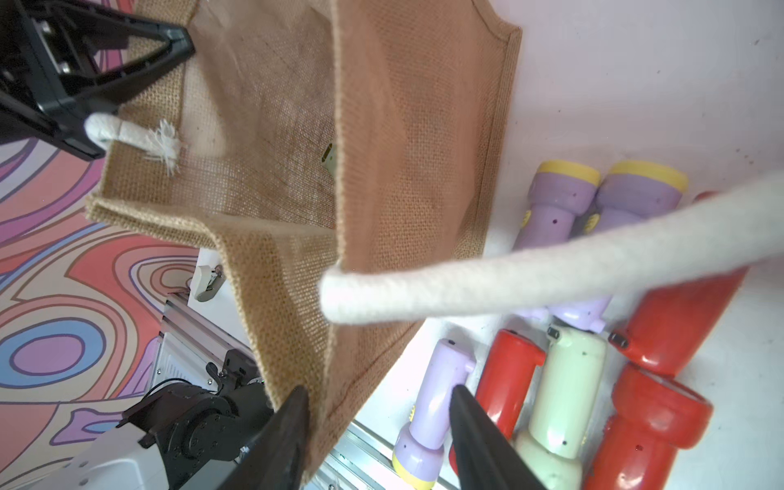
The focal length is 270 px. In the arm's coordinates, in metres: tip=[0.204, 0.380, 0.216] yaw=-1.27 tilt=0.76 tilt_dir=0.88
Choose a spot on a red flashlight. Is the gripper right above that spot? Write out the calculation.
Red flashlight: at (678, 317)
Where the gripper would land: (476, 330)
Gap right in the picture ≈ 0.137 m
Gap up in the picture ≈ 0.021 m
Picture right, in the arm's axes = (cos(yaw), sin(yaw)) = (cos(-1.27), sin(-1.27)) = (0.296, -0.955)
Picture up, in the arm's axes = (-sin(yaw), cos(yaw)) = (0.955, 0.296)
Move = gap right × picture right + gap up × picture up = 0.137 × (0.296, -0.955) + 0.021 × (0.955, 0.296) = (0.061, -0.125) m
Target = tip + move = (0.204, 0.380) + (0.061, -0.125) = (0.265, 0.255) m
Distance to move = √(0.061² + (-0.125)²) = 0.139 m
Lined up (within 0.02 m)? 0.139 ≥ 0.02, so no
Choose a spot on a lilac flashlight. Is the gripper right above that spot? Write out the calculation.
Lilac flashlight: at (437, 390)
Where the gripper would land: (476, 330)
Gap right in the picture ≈ -0.031 m
Gap up in the picture ≈ -0.049 m
Picture right, in the arm's axes = (cos(yaw), sin(yaw)) = (cos(-1.27), sin(-1.27)) = (0.296, -0.955)
Picture up, in the arm's axes = (-sin(yaw), cos(yaw)) = (0.955, 0.296)
Move = gap right × picture right + gap up × picture up = -0.031 × (0.296, -0.955) + (-0.049) × (0.955, 0.296) = (-0.056, 0.015) m
Target = tip + move = (0.204, 0.380) + (-0.056, 0.015) = (0.148, 0.395) m
Distance to move = √((-0.056)² + 0.015²) = 0.058 m
Lined up (within 0.02 m)? 0.058 ≥ 0.02, so no
